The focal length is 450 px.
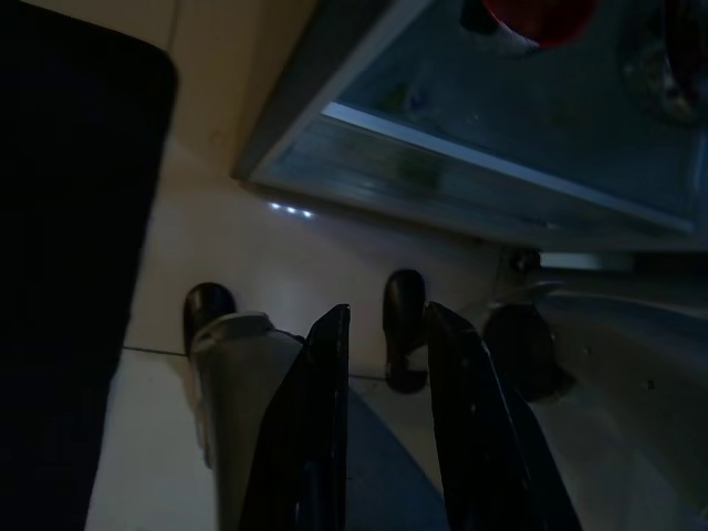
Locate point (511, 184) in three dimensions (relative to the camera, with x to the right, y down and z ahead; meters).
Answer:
(0.156, -0.082, 0.465)

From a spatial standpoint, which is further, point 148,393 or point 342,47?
point 148,393

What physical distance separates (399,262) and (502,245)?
0.659 ft

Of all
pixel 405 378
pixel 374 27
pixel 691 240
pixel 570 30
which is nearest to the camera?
pixel 374 27

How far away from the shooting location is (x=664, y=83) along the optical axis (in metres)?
0.411

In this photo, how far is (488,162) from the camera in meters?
0.418

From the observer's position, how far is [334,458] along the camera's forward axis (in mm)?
71

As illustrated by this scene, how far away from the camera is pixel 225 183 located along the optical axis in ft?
1.976

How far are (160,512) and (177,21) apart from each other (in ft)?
2.126

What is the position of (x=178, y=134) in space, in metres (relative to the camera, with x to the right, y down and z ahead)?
(-0.235, -0.167, 0.577)

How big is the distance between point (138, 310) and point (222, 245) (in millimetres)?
135

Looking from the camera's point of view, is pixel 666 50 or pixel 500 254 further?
pixel 500 254

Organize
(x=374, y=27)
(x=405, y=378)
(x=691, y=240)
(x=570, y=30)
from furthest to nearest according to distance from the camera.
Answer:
(x=405, y=378) > (x=691, y=240) > (x=570, y=30) > (x=374, y=27)

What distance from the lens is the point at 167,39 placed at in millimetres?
570

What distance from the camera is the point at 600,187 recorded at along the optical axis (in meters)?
0.474

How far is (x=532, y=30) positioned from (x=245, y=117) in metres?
0.379

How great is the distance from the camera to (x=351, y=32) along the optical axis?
7.86 inches

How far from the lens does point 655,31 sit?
39.6 centimetres

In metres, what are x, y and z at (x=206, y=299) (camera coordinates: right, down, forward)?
(-0.202, 0.047, 0.589)

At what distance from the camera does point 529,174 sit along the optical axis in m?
0.438

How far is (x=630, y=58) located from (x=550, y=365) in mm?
302

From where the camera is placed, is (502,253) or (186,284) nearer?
(186,284)

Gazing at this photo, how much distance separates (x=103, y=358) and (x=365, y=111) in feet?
1.500
